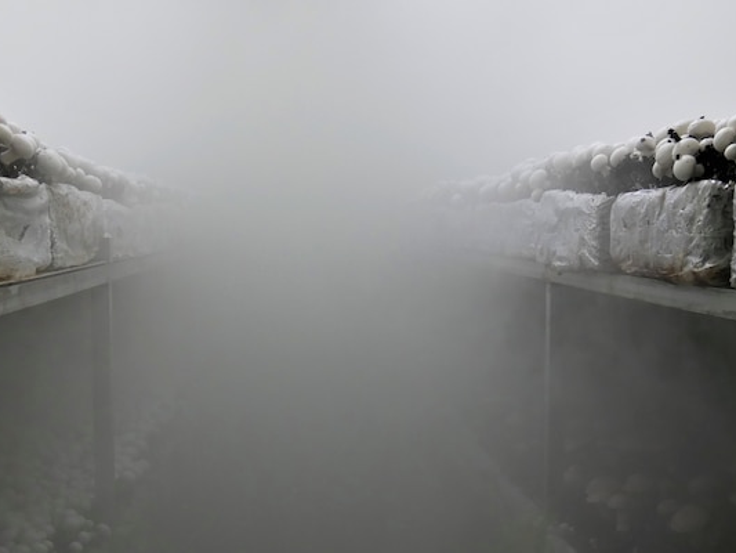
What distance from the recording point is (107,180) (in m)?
2.91

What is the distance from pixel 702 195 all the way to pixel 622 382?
1.97m

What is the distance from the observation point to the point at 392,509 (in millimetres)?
3472

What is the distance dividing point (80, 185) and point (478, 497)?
2179mm

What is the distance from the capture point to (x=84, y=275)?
7.80ft

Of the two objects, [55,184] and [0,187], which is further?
[55,184]

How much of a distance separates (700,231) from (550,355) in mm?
1280

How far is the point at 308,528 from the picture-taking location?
3.27 meters

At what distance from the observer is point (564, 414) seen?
10.3 feet

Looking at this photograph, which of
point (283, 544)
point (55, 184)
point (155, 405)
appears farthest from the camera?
point (155, 405)

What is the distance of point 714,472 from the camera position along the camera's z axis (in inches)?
101

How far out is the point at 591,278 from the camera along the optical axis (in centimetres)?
229

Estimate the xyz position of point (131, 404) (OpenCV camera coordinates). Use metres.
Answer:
(-1.34, 0.73, 4.21)

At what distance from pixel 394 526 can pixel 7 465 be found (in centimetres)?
160

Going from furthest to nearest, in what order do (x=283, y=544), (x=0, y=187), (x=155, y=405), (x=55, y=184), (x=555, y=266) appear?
(x=155, y=405)
(x=283, y=544)
(x=555, y=266)
(x=55, y=184)
(x=0, y=187)

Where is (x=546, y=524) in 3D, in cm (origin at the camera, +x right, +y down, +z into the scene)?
(61, 85, 258)

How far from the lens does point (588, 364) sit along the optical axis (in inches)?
143

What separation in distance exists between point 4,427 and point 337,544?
143 cm

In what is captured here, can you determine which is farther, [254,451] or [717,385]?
[254,451]

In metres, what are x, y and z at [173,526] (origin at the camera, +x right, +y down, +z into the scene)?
(-0.82, 1.06, 3.12)

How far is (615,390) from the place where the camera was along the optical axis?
342 cm

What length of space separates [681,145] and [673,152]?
0.05 meters
